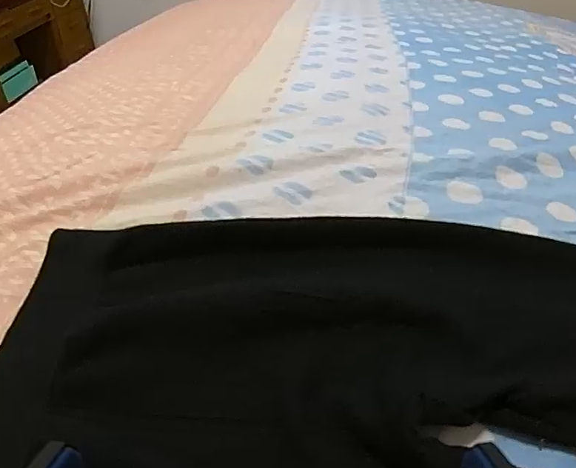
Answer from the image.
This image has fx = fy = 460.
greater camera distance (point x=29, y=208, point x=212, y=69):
Point x=212, y=69
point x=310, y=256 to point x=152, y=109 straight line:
32 cm
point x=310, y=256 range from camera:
27 cm
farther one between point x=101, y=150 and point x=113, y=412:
Point x=101, y=150
